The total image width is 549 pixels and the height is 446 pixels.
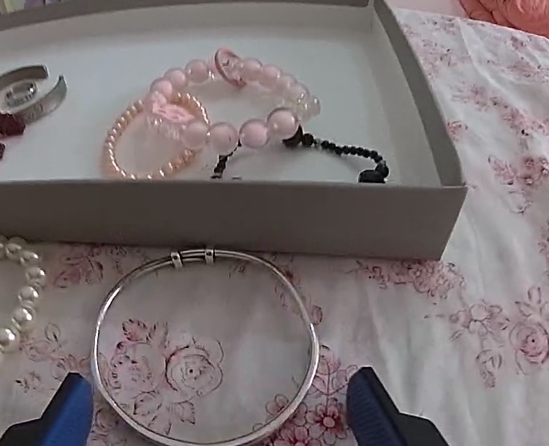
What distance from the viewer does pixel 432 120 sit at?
0.169 meters

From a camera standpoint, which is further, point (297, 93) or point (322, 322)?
point (297, 93)

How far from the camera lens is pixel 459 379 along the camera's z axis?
0.125 m

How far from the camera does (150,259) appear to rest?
0.156m

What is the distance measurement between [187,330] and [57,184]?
6.4 cm

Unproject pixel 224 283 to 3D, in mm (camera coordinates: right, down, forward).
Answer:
(-17, 20, 150)

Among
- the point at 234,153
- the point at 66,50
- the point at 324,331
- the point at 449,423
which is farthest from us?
the point at 66,50

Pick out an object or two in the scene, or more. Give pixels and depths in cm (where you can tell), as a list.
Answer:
- grey tray (134,218): 14.6 cm
- silver bangle (207,350)

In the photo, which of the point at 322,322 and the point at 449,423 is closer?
the point at 449,423

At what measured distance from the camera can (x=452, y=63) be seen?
0.881 ft

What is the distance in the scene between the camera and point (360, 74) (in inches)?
9.63

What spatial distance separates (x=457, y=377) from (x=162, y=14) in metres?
0.286

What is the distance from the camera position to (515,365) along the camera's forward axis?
0.417ft

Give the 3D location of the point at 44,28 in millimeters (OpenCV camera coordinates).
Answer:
(-170, -155, 292)

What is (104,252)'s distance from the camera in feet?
0.518

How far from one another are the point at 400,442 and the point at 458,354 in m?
0.061

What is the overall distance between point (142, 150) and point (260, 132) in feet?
0.190

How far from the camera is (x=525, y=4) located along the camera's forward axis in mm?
829
